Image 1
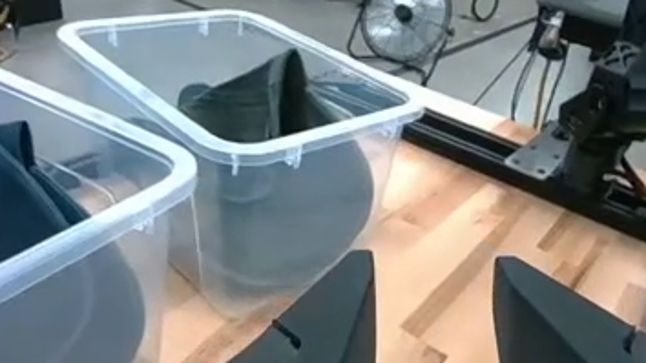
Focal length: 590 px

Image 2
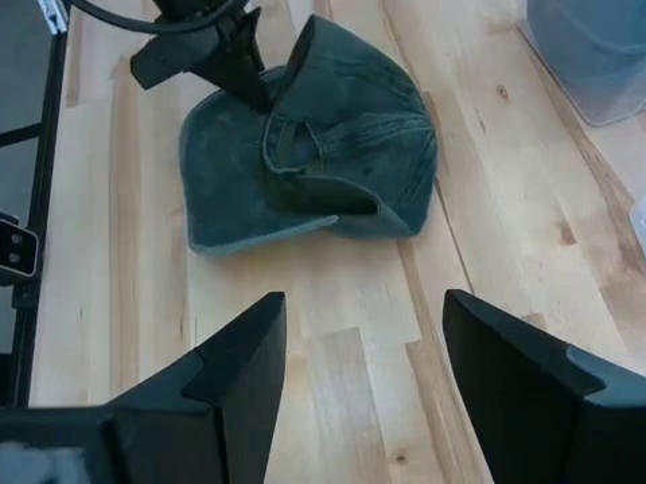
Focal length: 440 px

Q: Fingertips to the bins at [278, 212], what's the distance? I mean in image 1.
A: about 314 millimetres
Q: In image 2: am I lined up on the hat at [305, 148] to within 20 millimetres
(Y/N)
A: N
